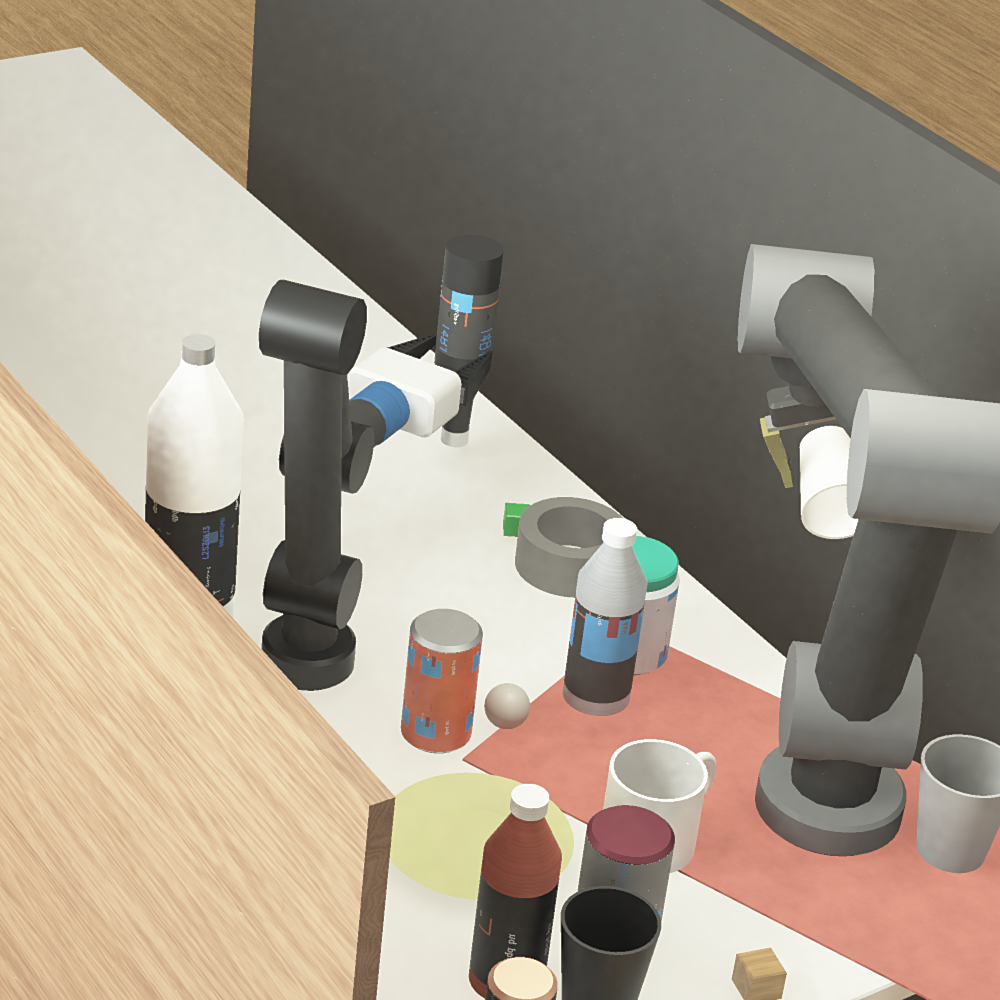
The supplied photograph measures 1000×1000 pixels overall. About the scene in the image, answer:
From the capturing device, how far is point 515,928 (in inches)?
83.25

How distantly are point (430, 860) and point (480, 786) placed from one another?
10.5cm

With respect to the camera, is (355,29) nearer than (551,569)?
No

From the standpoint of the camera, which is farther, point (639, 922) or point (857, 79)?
point (857, 79)

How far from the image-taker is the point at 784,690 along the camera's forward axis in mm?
2368

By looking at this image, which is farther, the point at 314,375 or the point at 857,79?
the point at 857,79

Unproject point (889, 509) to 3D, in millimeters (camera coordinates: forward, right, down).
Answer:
(2039, 300, 7)

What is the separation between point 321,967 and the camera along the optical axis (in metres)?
1.843

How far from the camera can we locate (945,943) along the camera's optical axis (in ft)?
7.448

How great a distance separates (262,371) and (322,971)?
1.233 meters

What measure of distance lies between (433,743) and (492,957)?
0.319m

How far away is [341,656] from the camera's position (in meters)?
2.482

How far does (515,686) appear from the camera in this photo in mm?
2450

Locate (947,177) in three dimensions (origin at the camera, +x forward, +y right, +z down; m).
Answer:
(2.661, 0.450, -0.324)

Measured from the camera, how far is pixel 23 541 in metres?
2.140

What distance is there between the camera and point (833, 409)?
220.7 centimetres

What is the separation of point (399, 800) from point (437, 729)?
0.092 metres
